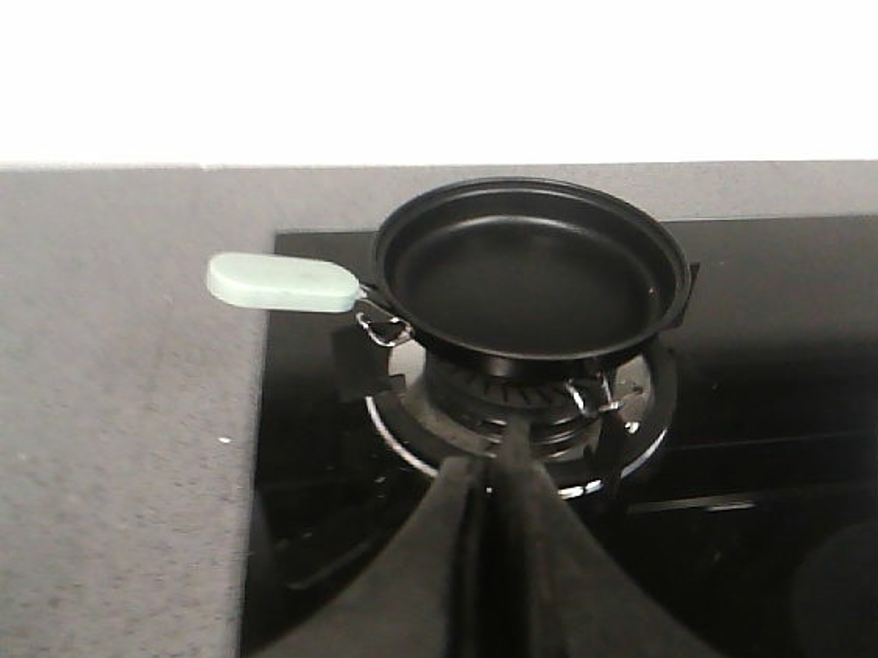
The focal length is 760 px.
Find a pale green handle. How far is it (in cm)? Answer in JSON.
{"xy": [258, 281], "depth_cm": 31.9}
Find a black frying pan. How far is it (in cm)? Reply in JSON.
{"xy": [521, 279], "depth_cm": 42.2}
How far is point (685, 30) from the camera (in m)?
0.606
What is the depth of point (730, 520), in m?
0.386
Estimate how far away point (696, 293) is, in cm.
52.8
